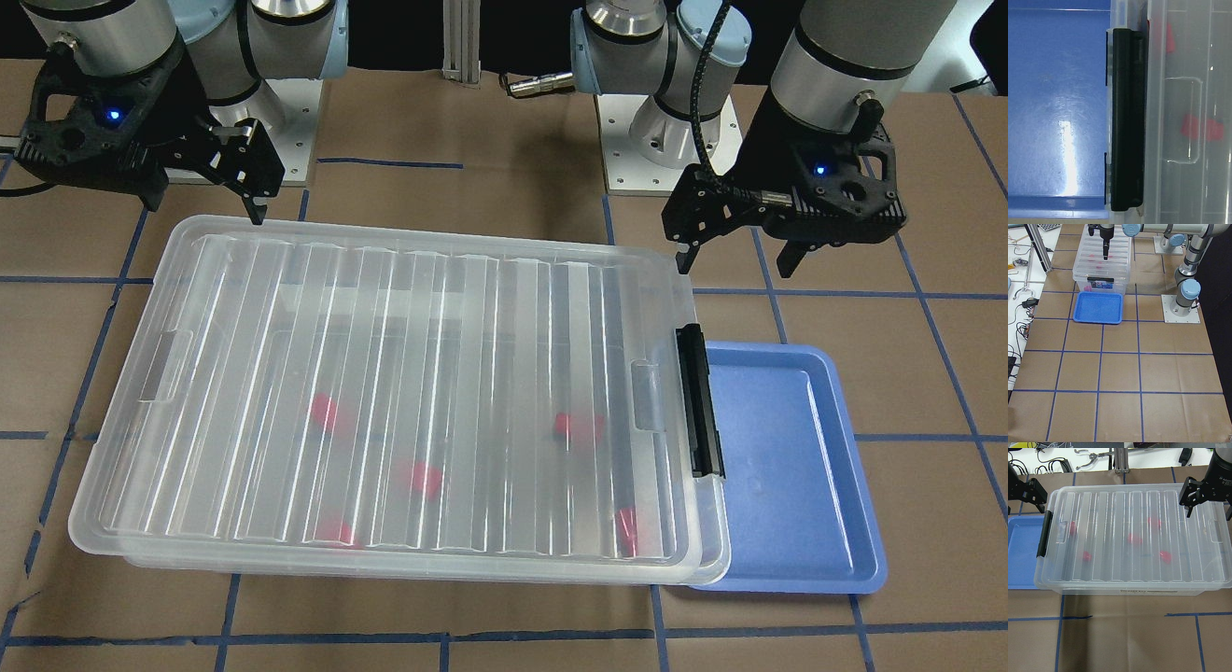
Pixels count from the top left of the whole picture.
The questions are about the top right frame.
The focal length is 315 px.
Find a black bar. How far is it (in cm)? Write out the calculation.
Location: (1126, 118)
Opposite edges: (1127, 210), (1129, 29)
Size in pixels = √((1129 - 1127)² + (210 - 29)²) = 181 px
Actual size ≈ 17.8 cm
Distance = focal length · actual size / size in pixels = 315 · 17.8 / 181 = 31.0 cm
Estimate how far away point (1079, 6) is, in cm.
46.5
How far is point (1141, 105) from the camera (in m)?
0.318
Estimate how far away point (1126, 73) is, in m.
0.308
